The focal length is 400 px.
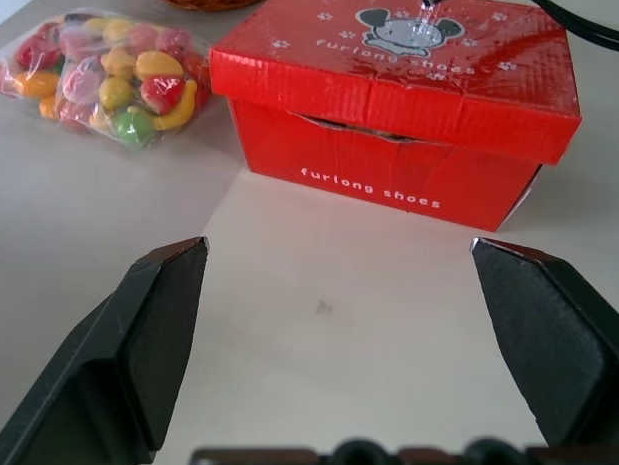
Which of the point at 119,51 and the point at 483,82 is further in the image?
the point at 119,51

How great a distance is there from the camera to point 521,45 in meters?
0.231

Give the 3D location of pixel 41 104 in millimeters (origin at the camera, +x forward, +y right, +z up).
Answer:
(343, -237, 114)

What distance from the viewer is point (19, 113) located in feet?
1.210

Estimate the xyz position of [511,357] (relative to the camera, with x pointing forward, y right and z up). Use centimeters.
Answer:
(8.3, 4.3, -2.7)

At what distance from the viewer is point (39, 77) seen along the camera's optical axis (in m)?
0.329

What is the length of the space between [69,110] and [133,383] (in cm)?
33.4

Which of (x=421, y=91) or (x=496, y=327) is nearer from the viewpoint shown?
(x=496, y=327)

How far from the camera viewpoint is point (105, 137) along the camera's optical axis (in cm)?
35.0

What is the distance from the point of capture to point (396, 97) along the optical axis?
0.206 meters

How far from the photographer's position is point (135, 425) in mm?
65

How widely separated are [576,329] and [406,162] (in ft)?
0.628

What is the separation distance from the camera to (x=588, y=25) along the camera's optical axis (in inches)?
9.28

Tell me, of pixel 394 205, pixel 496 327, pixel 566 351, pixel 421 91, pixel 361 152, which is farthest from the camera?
pixel 394 205

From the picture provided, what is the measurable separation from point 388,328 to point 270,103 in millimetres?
157

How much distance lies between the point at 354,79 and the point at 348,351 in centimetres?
15.9

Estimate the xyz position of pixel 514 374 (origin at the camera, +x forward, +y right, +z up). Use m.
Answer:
(0.082, 0.043, -0.030)

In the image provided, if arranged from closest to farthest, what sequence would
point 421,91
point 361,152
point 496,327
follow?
1. point 496,327
2. point 421,91
3. point 361,152

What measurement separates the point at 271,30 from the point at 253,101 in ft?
0.154

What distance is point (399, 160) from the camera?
9.68 inches

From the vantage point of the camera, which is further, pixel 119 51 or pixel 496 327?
pixel 119 51

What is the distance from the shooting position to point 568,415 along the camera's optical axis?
6.6 centimetres

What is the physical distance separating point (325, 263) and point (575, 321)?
8.43 inches
